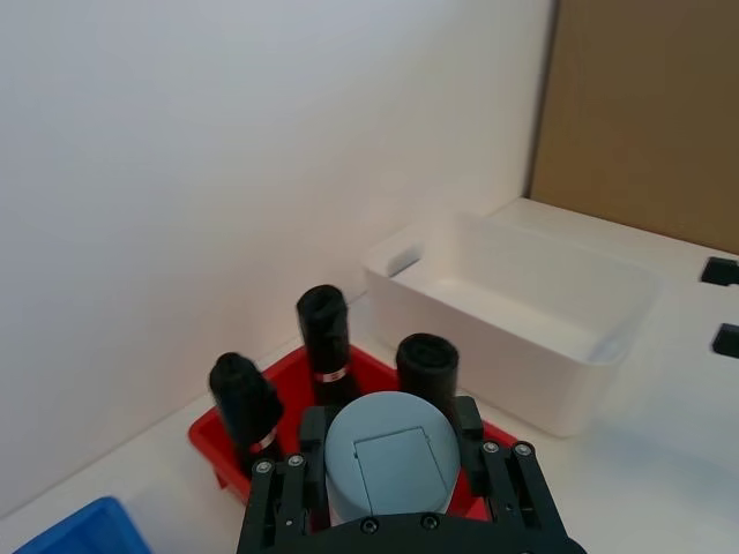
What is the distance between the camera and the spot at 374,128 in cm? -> roughly 58.0 cm
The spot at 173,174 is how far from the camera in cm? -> roughly 41.1 cm
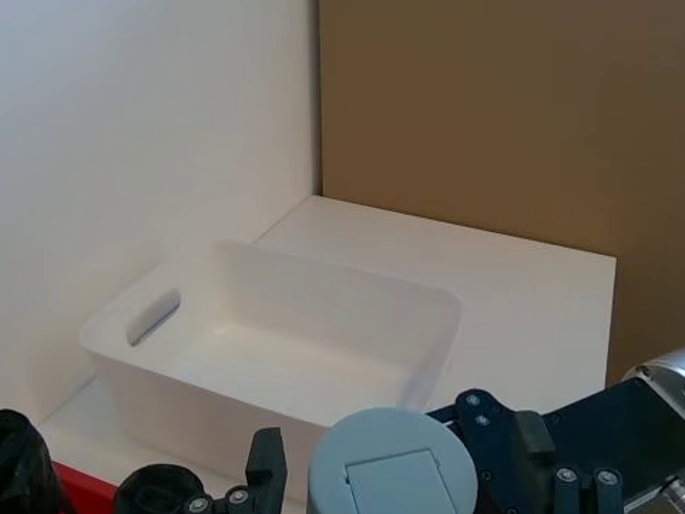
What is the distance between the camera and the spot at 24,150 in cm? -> roughly 47.1 cm
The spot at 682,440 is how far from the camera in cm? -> roughly 21.9 cm
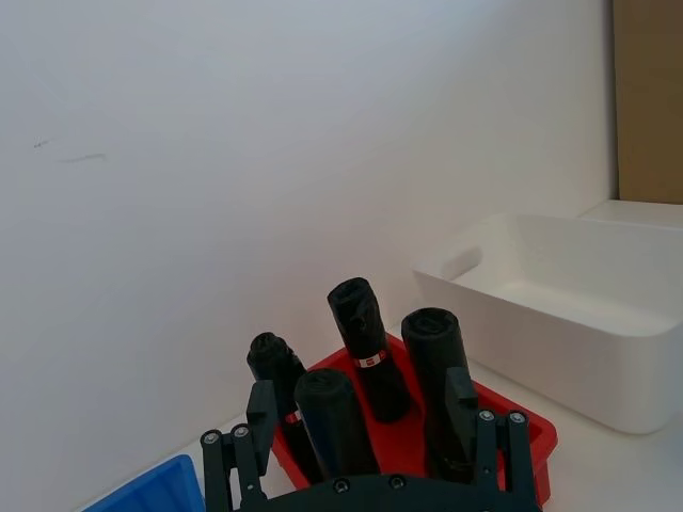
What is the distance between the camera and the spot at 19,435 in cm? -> roughly 42.4 cm
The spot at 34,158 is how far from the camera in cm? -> roughly 39.2 cm
